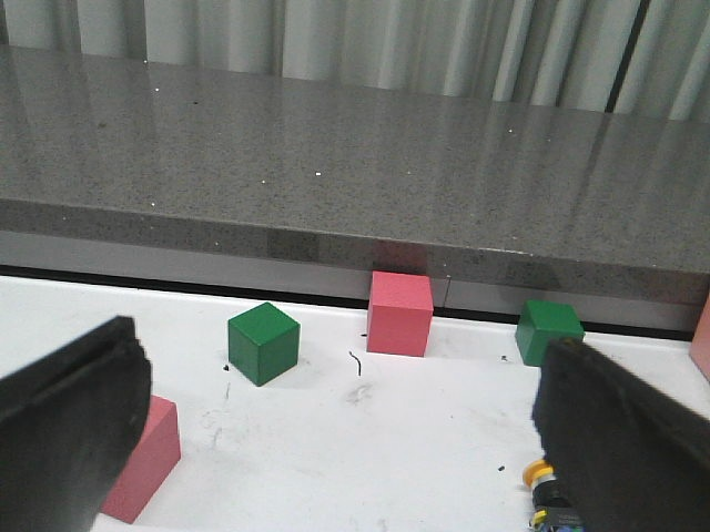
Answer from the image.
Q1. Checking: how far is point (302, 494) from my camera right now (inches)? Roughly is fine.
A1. 16 in.

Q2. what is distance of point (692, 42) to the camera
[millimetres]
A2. 1058 mm.

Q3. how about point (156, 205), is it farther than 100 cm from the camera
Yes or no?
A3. No.

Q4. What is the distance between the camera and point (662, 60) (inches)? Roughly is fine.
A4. 43 in.

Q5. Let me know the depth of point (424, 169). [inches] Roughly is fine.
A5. 29 in.

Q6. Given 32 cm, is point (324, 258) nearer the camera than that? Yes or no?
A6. No.

